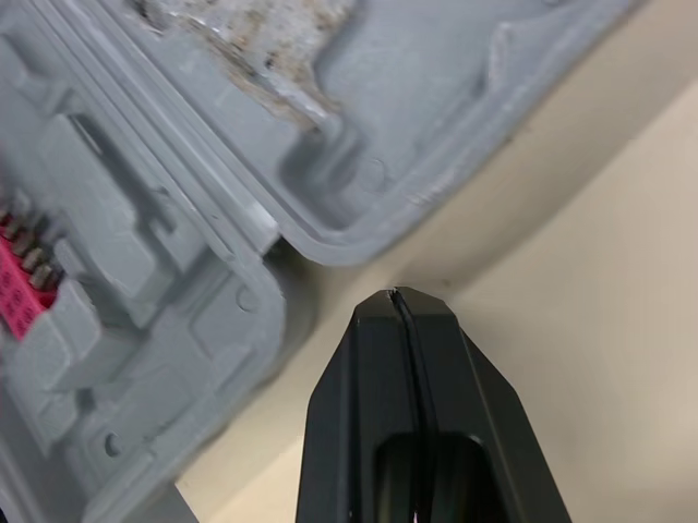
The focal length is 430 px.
larger camera distance the point at x=195, y=340 or the point at x=598, y=294:
the point at x=195, y=340
the point at x=242, y=253 distance from the point at x=195, y=340:
37 mm
the point at x=94, y=295 rearward offset from the point at x=587, y=470:
35 mm
depth reading for the point at x=672, y=157:
84 mm
